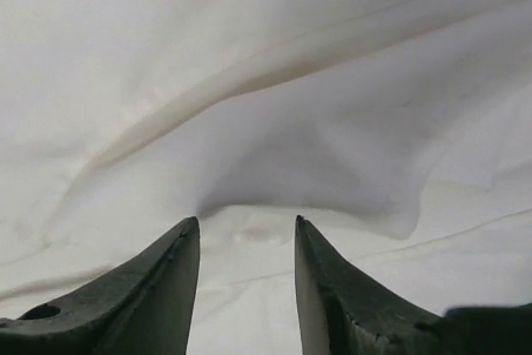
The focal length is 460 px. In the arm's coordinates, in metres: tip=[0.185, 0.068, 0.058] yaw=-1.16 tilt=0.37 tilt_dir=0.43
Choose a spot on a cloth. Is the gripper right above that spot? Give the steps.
Cloth: pixel (280, 38)
Where the gripper would land: (250, 173)
Offset right in the picture ≈ 0.010 m
Offset up in the picture ≈ 0.049 m
Picture right, in the arm's axes = (cos(yaw), sin(yaw)) = (cos(-1.16), sin(-1.16)) = (0.399, -0.917)
Picture up, in the arm's axes = (-sin(yaw), cos(yaw)) = (0.917, 0.399)
Move = offset right × picture right + offset up × picture up = 0.010 × (0.399, -0.917) + 0.049 × (0.917, 0.399) = (0.049, 0.010) m
New position = tip + move = (0.185, 0.068) + (0.049, 0.010) = (0.234, 0.078) m
Length of the move = √(0.049² + 0.010²) = 0.050 m
Lined up (within 0.02 m)? 0.050 ≥ 0.02, so no
